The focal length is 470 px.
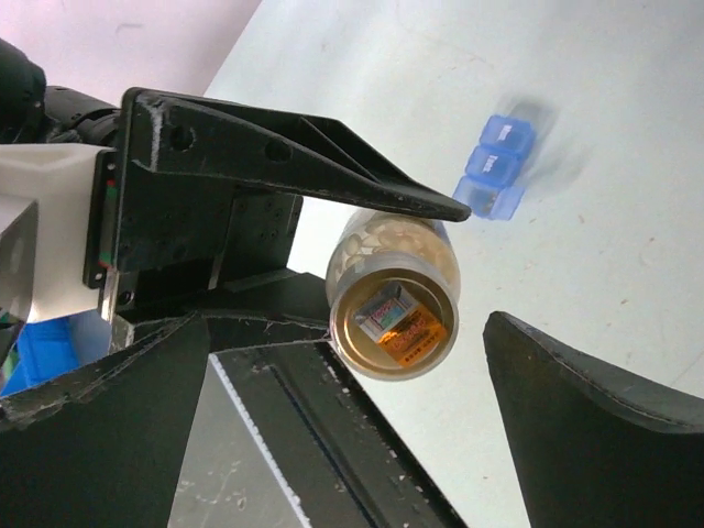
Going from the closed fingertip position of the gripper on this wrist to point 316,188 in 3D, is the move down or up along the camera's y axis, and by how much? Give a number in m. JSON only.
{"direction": "up", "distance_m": 0.044}

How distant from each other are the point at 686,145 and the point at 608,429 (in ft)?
1.15

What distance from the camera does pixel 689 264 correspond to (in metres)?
0.33

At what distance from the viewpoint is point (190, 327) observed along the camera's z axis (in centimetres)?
13.1

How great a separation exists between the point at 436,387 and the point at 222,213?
29.3 centimetres

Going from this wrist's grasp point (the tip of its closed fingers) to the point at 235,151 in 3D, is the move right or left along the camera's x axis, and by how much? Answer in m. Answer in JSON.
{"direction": "left", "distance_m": 0.036}

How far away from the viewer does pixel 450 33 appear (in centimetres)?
47.9

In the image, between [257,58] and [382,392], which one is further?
[257,58]

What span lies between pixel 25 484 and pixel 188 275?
127mm

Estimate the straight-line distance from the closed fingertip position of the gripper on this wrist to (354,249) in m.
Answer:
0.03

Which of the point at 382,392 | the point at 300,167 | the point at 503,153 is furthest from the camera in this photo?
the point at 382,392

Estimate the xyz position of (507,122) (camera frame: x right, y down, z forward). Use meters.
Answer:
(0.131, -0.120, 0.400)

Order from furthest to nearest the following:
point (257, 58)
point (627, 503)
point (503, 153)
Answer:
point (257, 58)
point (503, 153)
point (627, 503)

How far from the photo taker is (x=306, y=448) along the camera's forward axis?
0.48m

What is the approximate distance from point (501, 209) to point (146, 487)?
366 millimetres

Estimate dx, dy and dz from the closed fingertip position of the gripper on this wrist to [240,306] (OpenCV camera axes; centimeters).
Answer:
(-4.3, -0.1, 3.8)

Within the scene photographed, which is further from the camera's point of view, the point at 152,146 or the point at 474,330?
the point at 474,330

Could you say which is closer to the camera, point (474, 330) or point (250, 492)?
point (474, 330)

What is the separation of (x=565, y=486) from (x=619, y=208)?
1.058 ft

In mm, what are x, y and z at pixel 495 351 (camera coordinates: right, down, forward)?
(42, 25, 138)

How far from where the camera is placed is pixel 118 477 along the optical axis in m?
0.09

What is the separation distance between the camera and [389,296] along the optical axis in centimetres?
14.3

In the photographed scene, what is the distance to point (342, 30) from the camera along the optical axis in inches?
22.38

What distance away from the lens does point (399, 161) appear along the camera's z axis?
48.4 centimetres

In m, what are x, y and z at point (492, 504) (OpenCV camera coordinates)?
(0.111, 0.191, 0.373)

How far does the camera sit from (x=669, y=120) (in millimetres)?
352

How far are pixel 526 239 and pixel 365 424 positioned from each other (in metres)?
0.22
